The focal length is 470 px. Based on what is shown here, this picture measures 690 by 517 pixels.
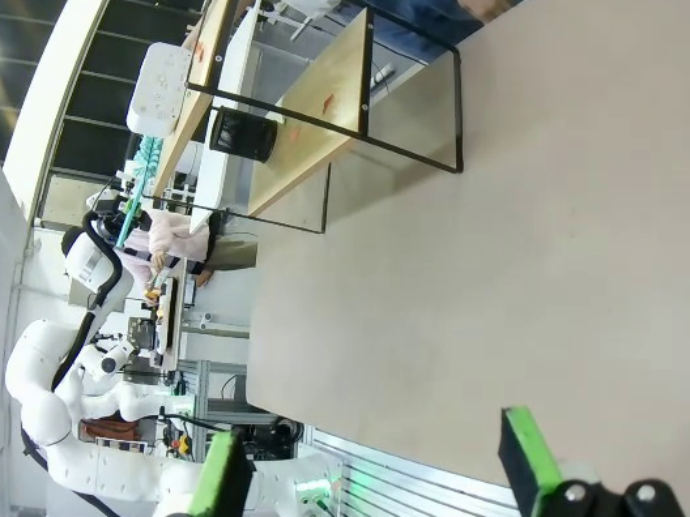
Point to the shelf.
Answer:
(319, 107)

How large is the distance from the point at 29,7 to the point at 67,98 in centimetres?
155.9

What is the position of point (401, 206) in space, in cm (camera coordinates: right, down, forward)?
(8.7, -8.0, 71.5)

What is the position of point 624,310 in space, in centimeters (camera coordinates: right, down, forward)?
(25.1, 4.4, 37.0)

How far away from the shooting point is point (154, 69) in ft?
1.80

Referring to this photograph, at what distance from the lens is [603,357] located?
1.248ft

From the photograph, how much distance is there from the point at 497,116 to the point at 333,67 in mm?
234

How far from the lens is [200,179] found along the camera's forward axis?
2383 millimetres

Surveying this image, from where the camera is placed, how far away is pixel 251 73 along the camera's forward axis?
2.04 meters

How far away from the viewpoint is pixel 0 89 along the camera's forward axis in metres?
4.55

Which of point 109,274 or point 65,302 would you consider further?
point 65,302

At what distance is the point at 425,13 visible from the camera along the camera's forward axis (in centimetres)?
73.0

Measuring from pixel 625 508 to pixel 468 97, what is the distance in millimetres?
611

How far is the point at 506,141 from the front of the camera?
537 millimetres

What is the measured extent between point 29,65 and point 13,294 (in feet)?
9.52

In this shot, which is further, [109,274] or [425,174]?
[109,274]

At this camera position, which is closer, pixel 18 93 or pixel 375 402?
pixel 375 402

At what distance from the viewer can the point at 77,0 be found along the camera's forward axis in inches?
195.72
